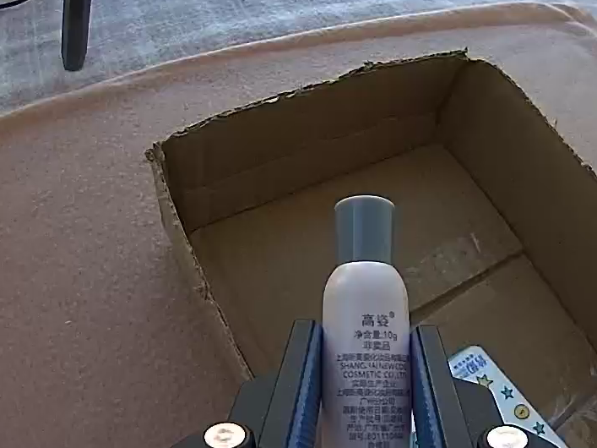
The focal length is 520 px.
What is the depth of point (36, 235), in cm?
21.0
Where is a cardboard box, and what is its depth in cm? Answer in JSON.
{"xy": [514, 251], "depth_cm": 26.0}
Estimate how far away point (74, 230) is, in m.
0.22
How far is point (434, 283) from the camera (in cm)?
23.9
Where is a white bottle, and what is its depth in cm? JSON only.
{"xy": [364, 392], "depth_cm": 10.8}
